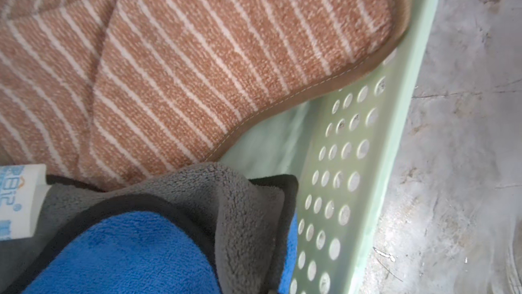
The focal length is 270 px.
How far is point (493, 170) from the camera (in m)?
0.210
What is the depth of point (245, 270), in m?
0.105
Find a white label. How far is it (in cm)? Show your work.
Position in the image: (7, 203)
Endpoints: (6, 166), (10, 239)
Size in the image = sqrt((10 - 6)^2 + (239 - 166)^2) = 73 px
Real size ≈ 3.6 cm
Depth = focal length * real size / size in the image = 270 * 3.6 / 73 = 13.3 cm
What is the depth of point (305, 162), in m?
0.180
